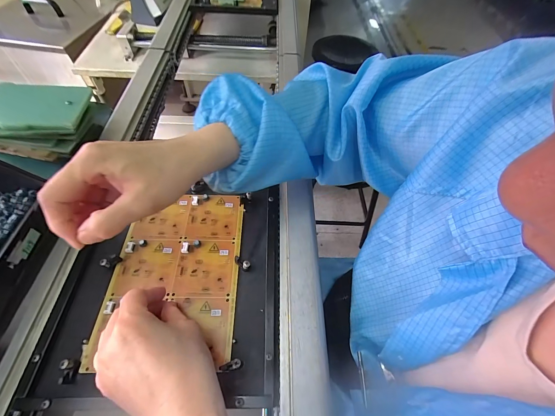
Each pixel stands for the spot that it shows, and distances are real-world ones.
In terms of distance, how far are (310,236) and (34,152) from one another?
407 mm

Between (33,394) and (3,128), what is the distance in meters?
0.33

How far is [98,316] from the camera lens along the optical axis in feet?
0.93

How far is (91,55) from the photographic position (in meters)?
0.77

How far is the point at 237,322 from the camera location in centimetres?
28.5

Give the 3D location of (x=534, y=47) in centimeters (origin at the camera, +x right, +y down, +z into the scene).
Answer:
(18.6, -11.6, 18.7)

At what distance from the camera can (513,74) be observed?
187 millimetres

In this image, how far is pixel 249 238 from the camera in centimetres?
34.3

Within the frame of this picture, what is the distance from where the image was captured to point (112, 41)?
2.484 feet

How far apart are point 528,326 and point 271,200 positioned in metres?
0.27

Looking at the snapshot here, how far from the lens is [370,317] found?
29.1 centimetres

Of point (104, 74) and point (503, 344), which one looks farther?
point (104, 74)

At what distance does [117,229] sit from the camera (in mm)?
198

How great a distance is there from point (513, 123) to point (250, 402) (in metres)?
0.31

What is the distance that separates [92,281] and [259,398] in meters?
0.22

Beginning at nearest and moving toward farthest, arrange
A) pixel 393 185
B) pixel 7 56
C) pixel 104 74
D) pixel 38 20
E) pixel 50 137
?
pixel 393 185 < pixel 50 137 < pixel 104 74 < pixel 7 56 < pixel 38 20

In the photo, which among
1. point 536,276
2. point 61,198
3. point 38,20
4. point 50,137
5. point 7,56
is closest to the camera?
point 536,276

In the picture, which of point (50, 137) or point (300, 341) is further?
point (50, 137)

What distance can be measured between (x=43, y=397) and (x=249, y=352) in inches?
7.38

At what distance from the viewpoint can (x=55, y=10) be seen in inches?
36.65

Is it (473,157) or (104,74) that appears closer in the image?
(473,157)

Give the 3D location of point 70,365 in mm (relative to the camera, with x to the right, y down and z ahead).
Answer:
(-197, 150, 255)

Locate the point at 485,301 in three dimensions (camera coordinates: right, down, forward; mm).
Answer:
(152, 68, 189)
